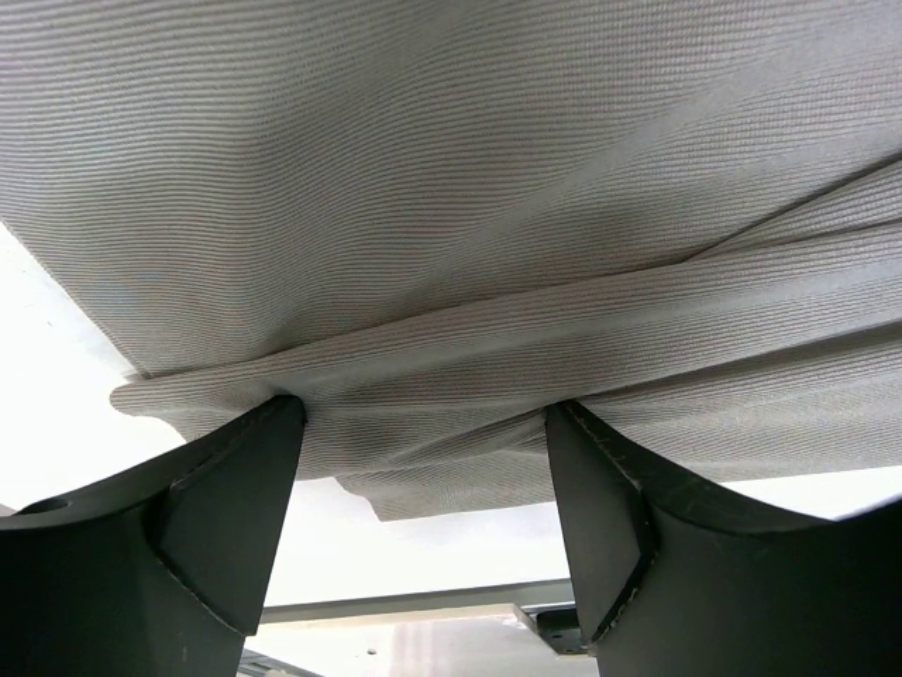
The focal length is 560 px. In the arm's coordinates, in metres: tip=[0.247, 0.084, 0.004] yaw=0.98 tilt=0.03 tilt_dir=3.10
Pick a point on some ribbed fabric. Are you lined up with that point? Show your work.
Ribbed fabric: pixel (451, 212)
Spot straight below the gripper: (420, 406)
Gap right in the image ≈ 0.008 m
Gap up in the image ≈ 0.065 m
Image right, in the arm's axes = (cos(yaw), sin(yaw)) = (cos(0.98), sin(0.98)) = (0.557, 0.830)
Image up, in the arm's axes = (-sin(yaw), cos(yaw)) = (-0.830, 0.557)
Move = gap right × image right + gap up × image up = 0.008 × (0.557, 0.830) + 0.065 × (-0.830, 0.557) = (-0.049, 0.043) m
Target = tip + move = (0.247, 0.084) + (-0.049, 0.043) = (0.198, 0.127) m
Distance to move = √((-0.049)² + 0.043²) = 0.065 m
Lined up (within 0.02 m)? 0.065 ≥ 0.02, so no
